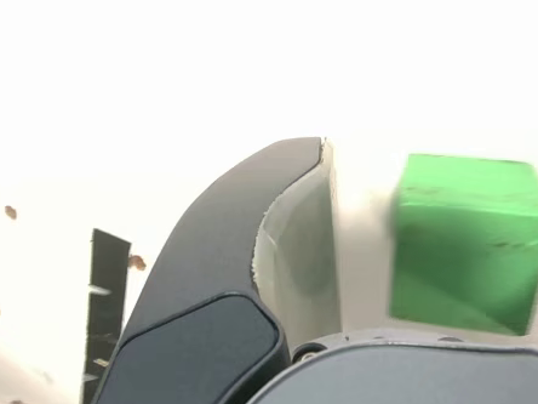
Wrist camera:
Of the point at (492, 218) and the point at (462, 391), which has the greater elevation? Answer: point at (462, 391)
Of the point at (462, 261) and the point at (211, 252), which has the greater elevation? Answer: point at (211, 252)
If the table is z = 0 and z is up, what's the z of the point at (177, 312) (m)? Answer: 0.104
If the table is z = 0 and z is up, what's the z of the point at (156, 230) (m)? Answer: 0.000
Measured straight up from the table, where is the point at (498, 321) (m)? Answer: 0.041
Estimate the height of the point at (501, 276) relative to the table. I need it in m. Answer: 0.041
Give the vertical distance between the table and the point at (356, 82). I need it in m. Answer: 0.000
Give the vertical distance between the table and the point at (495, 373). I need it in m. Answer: 0.111
